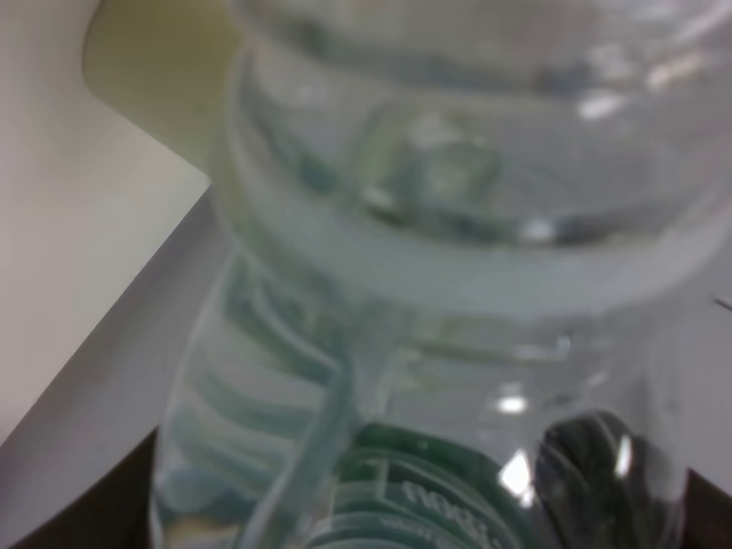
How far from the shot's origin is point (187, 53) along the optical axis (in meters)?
0.245

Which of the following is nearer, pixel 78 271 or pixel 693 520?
pixel 693 520

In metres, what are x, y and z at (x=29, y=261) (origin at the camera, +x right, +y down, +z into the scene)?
(-0.134, -0.007, 0.279)

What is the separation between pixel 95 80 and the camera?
10.05 inches

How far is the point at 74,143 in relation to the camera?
268 mm

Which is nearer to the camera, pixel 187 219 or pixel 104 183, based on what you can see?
pixel 104 183

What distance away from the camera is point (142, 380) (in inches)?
15.06

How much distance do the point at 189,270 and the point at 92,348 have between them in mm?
69

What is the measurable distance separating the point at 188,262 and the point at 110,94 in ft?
0.541

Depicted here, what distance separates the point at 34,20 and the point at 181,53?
48mm

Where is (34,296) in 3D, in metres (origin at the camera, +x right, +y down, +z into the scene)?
(-0.140, 0.008, 0.297)

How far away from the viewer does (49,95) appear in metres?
0.240

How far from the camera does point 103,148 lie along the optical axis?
0.288 meters

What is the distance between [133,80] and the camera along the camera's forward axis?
0.252 meters

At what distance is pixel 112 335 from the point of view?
0.393 meters

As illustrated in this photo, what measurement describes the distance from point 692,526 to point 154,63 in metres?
0.221

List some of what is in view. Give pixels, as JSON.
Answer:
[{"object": "bottle", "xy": [458, 287]}]

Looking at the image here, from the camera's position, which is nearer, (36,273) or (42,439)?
(36,273)
